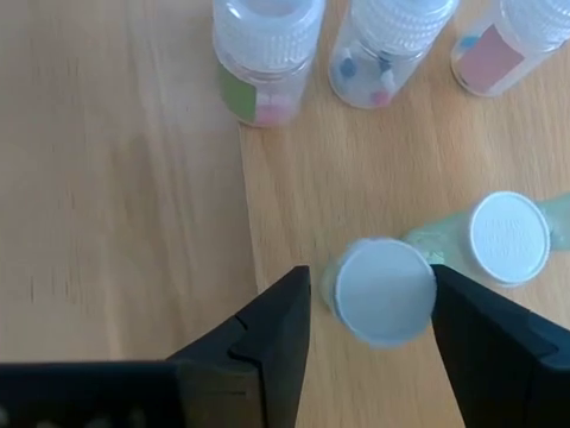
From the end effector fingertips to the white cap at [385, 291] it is 0.5 inches.
